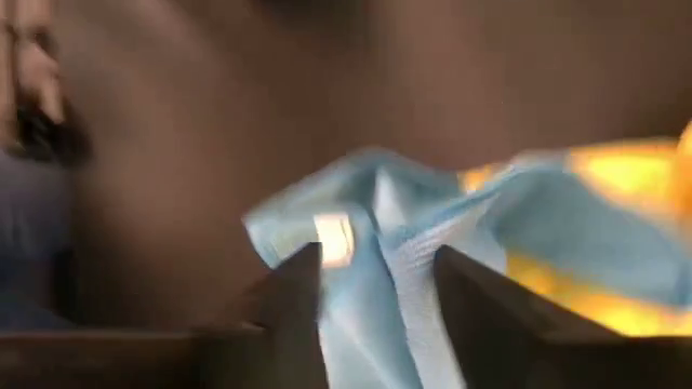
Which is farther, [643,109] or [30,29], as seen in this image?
[30,29]

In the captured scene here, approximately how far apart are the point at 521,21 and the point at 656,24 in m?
0.073

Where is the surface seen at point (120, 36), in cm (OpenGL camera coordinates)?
(-24.8, 17.5, -38.1)

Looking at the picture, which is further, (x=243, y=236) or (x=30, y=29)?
(x=30, y=29)

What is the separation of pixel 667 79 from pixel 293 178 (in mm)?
248

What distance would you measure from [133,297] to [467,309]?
1.138 ft

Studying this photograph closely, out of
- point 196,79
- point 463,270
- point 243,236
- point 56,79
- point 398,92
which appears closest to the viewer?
point 463,270

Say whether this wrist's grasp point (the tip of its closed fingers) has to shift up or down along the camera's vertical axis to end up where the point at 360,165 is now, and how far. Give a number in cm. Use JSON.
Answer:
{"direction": "up", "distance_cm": 3.7}

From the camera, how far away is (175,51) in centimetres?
34.8

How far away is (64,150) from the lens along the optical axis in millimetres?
384

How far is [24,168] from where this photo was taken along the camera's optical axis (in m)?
0.370

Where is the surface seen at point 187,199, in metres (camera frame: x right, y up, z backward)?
(-0.145, -0.003, -0.320)

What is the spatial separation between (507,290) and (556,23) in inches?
8.89

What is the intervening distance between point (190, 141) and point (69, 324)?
0.229 m

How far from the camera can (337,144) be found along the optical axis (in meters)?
0.272

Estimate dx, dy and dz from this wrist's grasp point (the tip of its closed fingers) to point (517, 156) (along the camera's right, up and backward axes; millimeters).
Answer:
(99, 44, -115)

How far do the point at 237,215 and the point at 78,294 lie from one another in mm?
212

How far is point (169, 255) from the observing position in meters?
0.321

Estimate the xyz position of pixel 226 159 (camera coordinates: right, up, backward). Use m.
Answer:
(-0.106, 0.032, -0.309)

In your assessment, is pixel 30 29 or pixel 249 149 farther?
pixel 30 29

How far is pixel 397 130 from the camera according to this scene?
0.256 m

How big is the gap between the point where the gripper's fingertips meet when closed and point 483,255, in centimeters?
9.0

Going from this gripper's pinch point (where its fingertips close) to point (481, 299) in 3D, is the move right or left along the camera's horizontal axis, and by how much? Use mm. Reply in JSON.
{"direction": "right", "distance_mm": 18}

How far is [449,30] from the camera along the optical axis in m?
0.251

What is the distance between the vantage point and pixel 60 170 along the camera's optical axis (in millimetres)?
384

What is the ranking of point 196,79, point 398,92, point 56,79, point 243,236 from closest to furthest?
1. point 398,92
2. point 243,236
3. point 196,79
4. point 56,79

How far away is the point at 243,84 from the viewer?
31.2 centimetres
